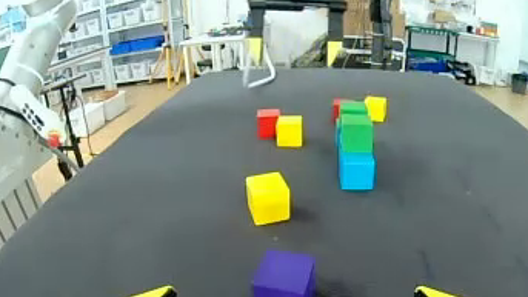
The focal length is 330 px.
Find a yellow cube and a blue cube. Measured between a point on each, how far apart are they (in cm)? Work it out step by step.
Yellow cube: at (268, 193), depth ~ 25.4 cm
Blue cube: at (356, 166), depth ~ 29.9 cm
Difference in the image plane ~ 7.9 cm
Depth difference = 29.9 - 25.4 = 4.5 cm
Distance = sqrt(difference in the image plane**2 + depth difference**2) = sqrt(7.9**2 + 4.5**2) = 9.1 cm
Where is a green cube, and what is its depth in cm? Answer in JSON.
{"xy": [353, 126], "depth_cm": 30.0}
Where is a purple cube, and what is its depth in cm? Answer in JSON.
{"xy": [285, 274], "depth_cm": 17.5}
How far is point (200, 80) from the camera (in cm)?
74.2
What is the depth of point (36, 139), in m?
0.487
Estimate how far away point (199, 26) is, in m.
4.215
